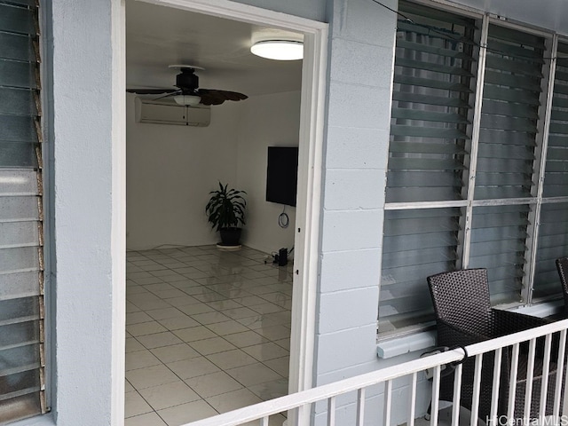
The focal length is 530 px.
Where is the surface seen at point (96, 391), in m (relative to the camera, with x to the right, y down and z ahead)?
(-0.70, 0.67, 1.98)

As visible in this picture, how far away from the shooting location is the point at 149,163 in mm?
7645

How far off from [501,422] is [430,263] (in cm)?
90

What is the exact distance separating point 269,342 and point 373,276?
5.64ft

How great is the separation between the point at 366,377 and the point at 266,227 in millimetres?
6249

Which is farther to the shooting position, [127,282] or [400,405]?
[127,282]

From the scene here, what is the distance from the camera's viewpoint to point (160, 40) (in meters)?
4.08

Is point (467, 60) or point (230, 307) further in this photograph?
point (230, 307)

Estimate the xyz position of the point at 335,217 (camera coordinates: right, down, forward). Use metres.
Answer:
(0.25, 0.02, 2.55)

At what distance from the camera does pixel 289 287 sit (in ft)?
19.6

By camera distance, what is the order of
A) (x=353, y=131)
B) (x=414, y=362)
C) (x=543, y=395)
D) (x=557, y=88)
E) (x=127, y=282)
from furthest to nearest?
(x=127, y=282) > (x=557, y=88) > (x=353, y=131) > (x=543, y=395) > (x=414, y=362)

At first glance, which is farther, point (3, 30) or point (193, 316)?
point (193, 316)

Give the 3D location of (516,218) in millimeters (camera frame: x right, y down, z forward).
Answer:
(1538, 38, 3502)

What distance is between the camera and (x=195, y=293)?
18.1 feet

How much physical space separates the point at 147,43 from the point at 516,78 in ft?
9.01

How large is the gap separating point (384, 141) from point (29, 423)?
1950 mm

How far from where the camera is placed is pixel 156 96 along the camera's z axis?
7.24 metres

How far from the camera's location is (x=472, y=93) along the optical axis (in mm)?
3006

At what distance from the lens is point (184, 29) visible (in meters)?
3.70

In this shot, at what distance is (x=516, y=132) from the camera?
3.37 meters

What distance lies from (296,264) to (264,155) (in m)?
5.30

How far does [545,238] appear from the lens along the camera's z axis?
12.3ft

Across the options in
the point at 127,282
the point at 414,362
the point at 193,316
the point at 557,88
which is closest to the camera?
the point at 414,362
